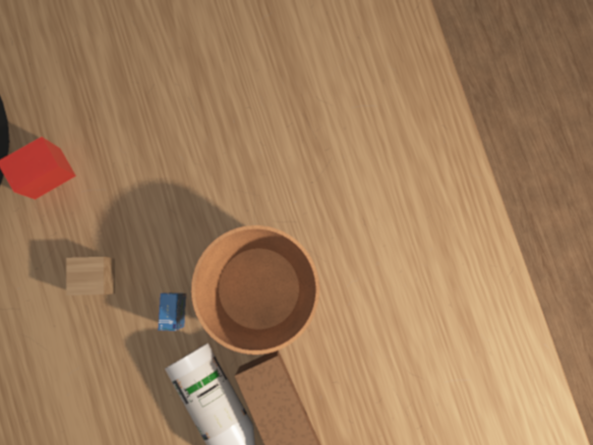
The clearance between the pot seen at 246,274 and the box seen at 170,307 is 2.4 cm.
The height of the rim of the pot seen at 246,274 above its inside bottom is 8.6 cm.
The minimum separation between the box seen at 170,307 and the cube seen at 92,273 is 6.2 cm.
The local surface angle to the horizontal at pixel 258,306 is 0 deg.
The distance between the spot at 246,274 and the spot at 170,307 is 9.5 cm.
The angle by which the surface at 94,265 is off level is 0 deg.
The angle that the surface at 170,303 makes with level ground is 1 deg.
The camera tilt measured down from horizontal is 83 deg.
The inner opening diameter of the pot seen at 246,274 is 11.4 cm.
